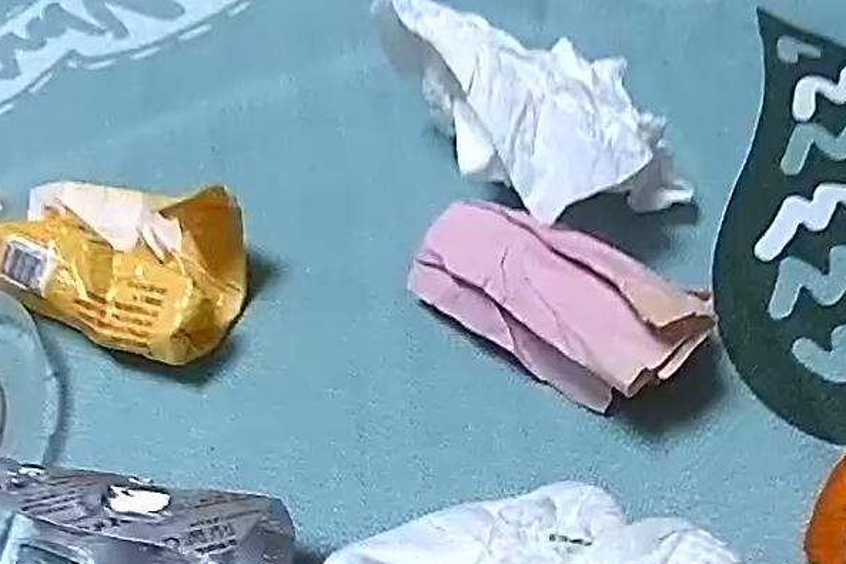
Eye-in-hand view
Prompt: In a list sorted by increasing x-coordinate, would an object exactly at the image centre come before or after the pink crumpled paper at (x=559, y=310)?
Response: before

Prompt: Sorting the image centre and the pink crumpled paper at (x=559, y=310) by x descending, which comes first, the centre or the object?
Response: the object

